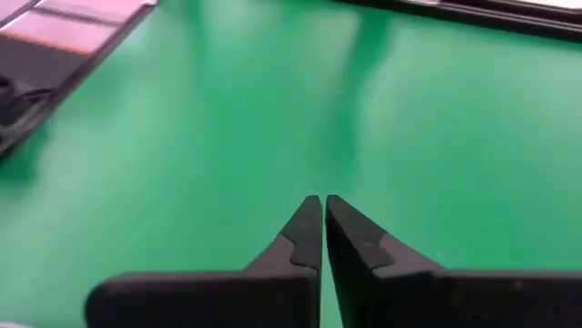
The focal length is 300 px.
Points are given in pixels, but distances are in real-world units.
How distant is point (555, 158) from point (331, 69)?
0.930 ft

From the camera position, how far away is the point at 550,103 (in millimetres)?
385

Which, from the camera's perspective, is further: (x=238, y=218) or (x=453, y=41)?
(x=453, y=41)

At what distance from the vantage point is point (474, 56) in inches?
17.17

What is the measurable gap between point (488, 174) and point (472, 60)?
0.205m

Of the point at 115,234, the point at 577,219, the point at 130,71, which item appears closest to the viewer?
the point at 115,234

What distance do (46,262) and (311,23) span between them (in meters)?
0.444

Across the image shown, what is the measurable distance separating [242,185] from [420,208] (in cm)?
17.7

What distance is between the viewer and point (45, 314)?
8.63 inches

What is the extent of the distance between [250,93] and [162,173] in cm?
14.4

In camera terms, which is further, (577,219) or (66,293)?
(577,219)

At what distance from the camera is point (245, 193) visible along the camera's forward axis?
28.7cm

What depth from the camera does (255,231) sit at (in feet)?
0.871

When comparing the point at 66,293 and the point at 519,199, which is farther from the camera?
the point at 519,199

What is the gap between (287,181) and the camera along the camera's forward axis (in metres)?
0.297

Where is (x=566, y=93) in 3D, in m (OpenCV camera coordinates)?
(0.380, -0.095, 0.399)

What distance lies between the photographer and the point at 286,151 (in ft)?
1.045

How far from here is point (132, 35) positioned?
42.2 centimetres

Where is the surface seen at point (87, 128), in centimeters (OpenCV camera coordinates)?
(-22.2, -3.8, 32.1)

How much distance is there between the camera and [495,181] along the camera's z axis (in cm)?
31.1

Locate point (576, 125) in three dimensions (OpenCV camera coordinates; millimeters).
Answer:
(360, -47, 365)

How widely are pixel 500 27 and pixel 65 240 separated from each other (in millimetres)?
651

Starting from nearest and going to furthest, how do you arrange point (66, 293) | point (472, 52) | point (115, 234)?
point (66, 293) < point (115, 234) < point (472, 52)
